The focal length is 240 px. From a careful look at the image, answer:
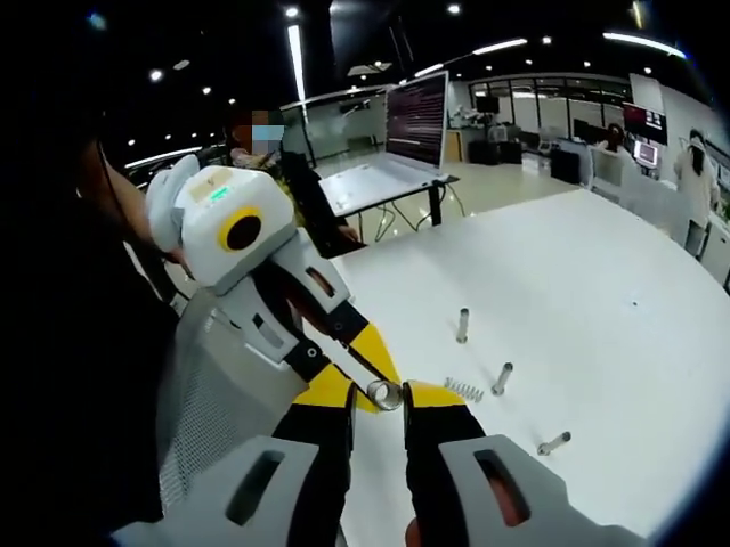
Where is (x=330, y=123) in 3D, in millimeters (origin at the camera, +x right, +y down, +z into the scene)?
(-1045, -3692, 4827)

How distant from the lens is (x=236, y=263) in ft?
0.406

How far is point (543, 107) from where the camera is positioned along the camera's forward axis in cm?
318.2

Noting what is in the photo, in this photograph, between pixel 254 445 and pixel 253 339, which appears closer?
pixel 254 445

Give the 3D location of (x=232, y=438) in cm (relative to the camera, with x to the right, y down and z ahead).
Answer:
(-16.8, 18.8, 20.2)

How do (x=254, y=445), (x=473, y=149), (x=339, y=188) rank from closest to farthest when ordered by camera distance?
(x=254, y=445) < (x=339, y=188) < (x=473, y=149)

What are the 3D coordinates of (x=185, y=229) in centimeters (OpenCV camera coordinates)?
(-9.2, -2.4, 9.0)

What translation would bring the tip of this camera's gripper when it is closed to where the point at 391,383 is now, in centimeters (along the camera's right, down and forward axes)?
(0.7, 0.6, 2.0)

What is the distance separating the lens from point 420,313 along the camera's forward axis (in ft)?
1.263

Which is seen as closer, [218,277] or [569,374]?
[218,277]

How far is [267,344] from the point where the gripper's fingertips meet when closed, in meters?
0.074

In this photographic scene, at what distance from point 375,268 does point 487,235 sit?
28.8 centimetres

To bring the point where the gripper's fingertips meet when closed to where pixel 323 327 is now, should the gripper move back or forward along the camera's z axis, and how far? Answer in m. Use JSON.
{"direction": "forward", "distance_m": 0.039}

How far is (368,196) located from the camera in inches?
19.18

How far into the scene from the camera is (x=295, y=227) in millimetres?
157

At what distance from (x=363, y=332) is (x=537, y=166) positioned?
5.246 metres

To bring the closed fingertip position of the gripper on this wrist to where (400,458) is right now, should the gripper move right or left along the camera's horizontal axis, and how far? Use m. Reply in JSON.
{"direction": "right", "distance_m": 0.025}

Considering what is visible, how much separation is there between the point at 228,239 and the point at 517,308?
1.298 feet

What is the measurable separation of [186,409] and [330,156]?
18.885 ft

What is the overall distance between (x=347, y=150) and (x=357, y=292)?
5.578m

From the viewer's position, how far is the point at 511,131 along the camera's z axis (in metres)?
3.786

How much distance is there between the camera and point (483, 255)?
47.7 centimetres

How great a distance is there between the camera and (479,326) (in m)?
0.336

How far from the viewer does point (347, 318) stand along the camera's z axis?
0.152m

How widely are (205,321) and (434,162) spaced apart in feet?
1.728

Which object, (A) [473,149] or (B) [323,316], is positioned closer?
(B) [323,316]

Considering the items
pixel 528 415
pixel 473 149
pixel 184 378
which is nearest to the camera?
pixel 184 378
